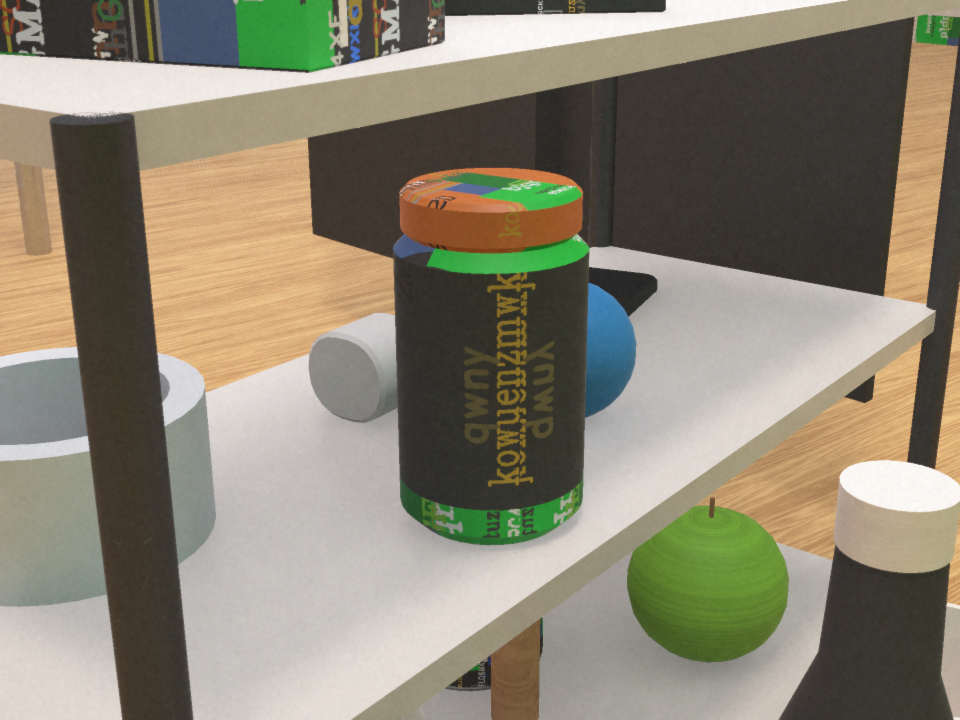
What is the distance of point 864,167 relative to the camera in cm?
72.4

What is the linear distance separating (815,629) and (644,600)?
0.109 metres

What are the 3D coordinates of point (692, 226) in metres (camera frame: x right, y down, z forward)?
(0.139, -0.088, 0.827)

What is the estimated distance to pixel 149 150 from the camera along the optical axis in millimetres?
238

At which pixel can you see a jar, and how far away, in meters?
(491, 352), 0.384 meters

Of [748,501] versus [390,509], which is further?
[748,501]

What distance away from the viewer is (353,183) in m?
1.089

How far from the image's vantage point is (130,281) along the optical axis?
9.15 inches

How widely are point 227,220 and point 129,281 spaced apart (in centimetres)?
135.8

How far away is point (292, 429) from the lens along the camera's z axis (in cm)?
50.4

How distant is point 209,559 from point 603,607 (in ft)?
1.069

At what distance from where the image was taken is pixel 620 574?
717 mm

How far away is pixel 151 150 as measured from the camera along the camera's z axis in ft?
0.784

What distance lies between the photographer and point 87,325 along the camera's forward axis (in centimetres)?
23.4

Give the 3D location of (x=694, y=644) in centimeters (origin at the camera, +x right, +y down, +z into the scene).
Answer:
(10.3, 13.7, 60.6)

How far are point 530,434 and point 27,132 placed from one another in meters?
0.197

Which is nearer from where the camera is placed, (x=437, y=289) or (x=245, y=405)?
(x=437, y=289)

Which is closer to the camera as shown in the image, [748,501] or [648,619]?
[648,619]
